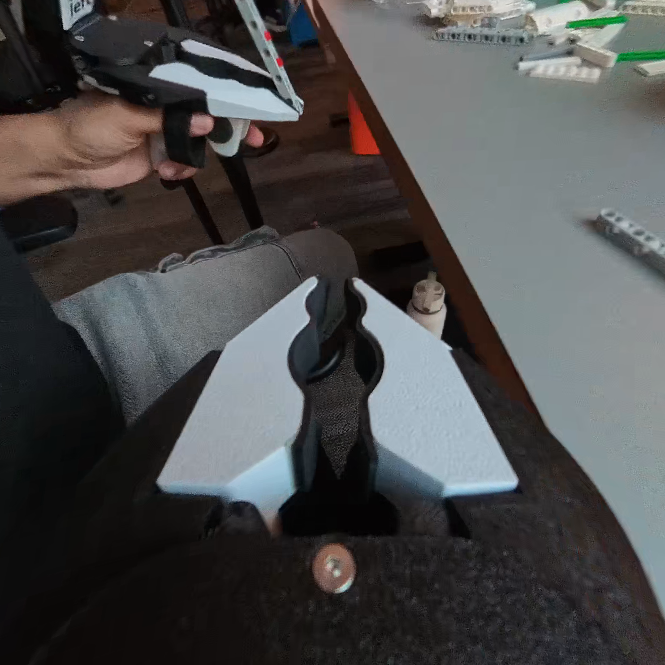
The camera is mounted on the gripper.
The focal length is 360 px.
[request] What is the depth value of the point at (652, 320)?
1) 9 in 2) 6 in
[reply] 2
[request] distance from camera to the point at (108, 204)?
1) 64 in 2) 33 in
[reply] 1
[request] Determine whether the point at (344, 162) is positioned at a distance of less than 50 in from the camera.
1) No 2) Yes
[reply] 1
